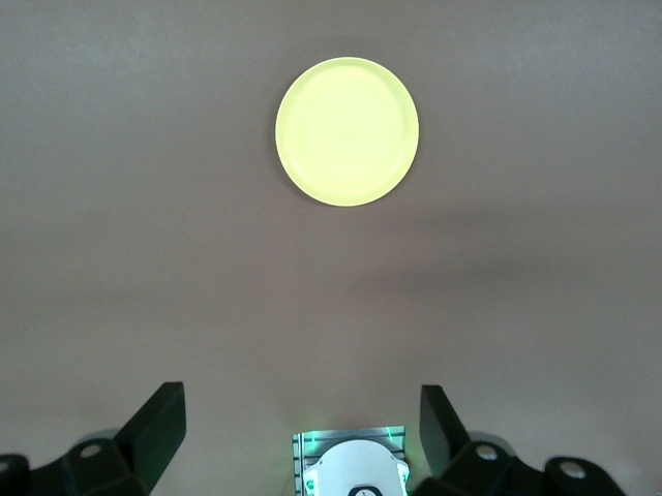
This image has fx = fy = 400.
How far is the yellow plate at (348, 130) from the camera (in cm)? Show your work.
Actual size ~ 18.6 cm
Opposite edges: (347, 57), (347, 206)
Apparent size = 206 - 57 = 149 px
Depth = focal length * actual size / apparent size = 400 * 18.6 / 149 = 49.9 cm
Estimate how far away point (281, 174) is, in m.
0.535
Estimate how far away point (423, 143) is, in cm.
53.6
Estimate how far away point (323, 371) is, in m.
0.622
